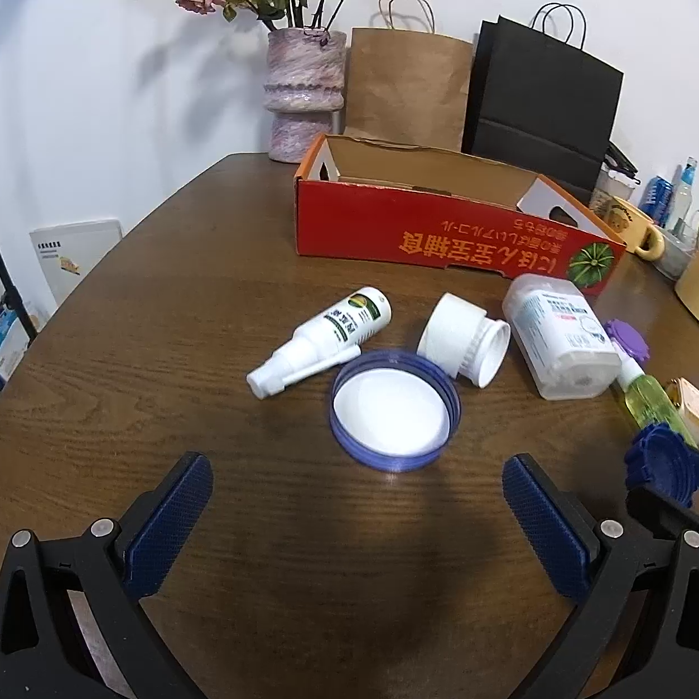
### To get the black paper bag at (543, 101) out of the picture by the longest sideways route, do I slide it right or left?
left

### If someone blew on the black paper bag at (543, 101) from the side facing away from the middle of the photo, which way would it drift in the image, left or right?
left

